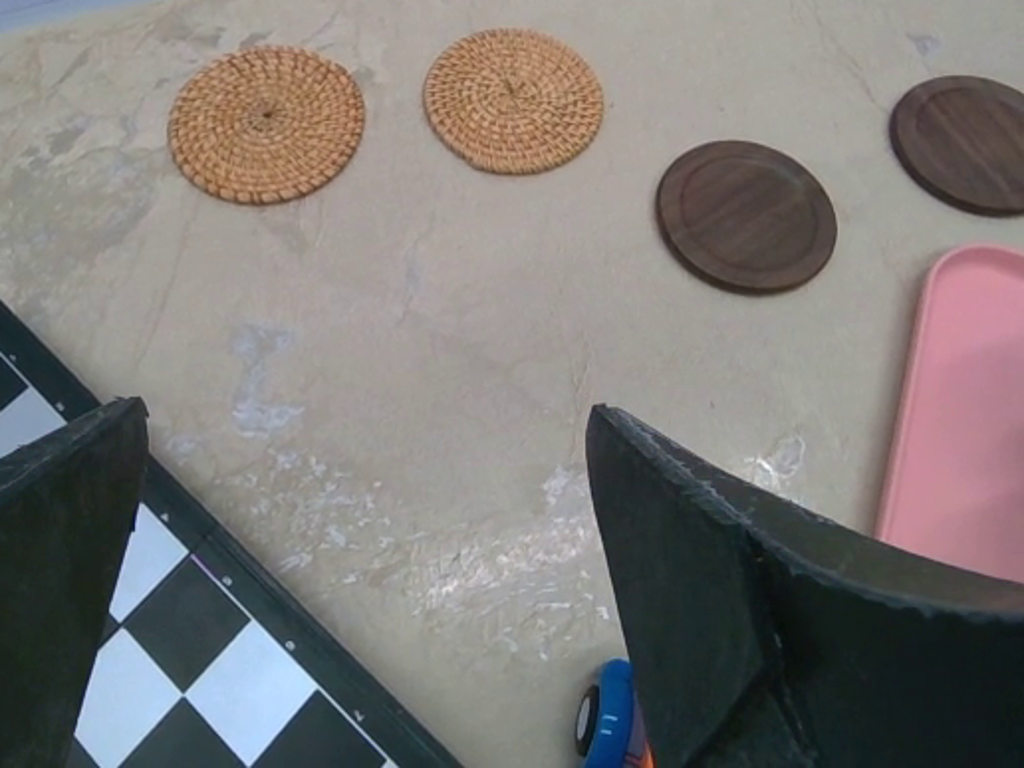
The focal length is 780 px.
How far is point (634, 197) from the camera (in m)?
0.40
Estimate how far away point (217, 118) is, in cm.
42.5
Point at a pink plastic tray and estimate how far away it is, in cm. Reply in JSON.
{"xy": [957, 485], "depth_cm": 33.2}
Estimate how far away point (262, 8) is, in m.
0.47
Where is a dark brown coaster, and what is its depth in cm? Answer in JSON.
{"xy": [961, 128], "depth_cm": 41.2}
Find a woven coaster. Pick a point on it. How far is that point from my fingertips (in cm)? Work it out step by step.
Where the fingertips would meet: at (364, 426), depth: about 14.8 cm
Woven coaster: at (268, 122), depth: about 42.4 cm
Forward = object depth - fingertip depth = 42.4 - 14.8 = 27.6 cm
Right of the fingertips: about -6.8 cm
Down from the fingertips: about -12.1 cm
Straight-line distance = sqrt(forward^2 + right^2 + down^2) = sqrt(27.6^2 + (-6.8)^2 + (-12.1)^2) = 30.9 cm
